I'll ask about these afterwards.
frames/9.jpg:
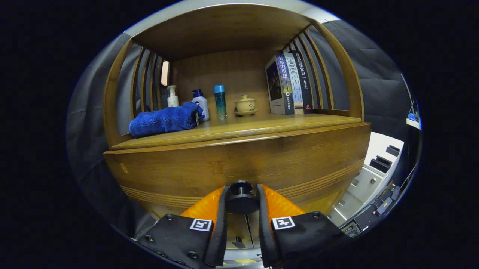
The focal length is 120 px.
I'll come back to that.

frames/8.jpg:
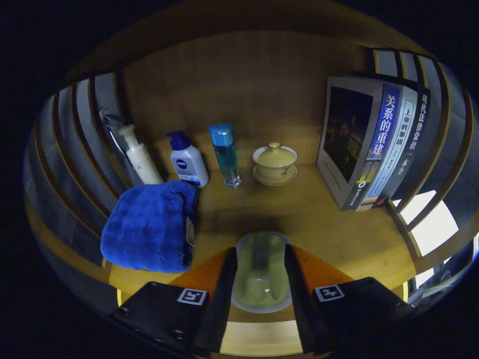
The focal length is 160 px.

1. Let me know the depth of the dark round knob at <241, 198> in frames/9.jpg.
121 mm
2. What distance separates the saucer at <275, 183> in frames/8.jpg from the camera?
299 mm
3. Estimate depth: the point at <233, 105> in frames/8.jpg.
280 mm
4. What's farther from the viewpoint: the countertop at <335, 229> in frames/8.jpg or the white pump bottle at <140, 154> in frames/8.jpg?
the white pump bottle
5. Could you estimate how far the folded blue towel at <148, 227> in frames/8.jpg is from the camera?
193 mm
